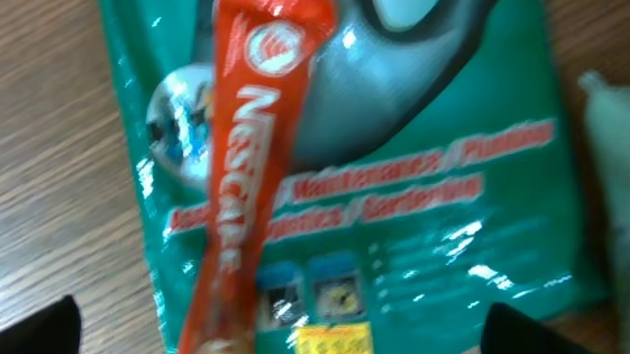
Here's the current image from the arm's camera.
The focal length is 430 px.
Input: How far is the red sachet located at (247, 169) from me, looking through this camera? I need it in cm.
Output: 12.1 cm.
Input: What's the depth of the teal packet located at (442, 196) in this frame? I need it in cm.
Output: 13.5 cm.
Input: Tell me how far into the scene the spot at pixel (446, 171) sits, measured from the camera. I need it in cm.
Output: 13.5 cm.
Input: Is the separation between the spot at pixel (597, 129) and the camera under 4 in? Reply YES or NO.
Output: NO.
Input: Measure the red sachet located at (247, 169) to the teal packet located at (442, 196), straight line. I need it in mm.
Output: 61 mm.
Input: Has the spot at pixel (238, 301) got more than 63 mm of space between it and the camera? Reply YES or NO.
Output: YES.
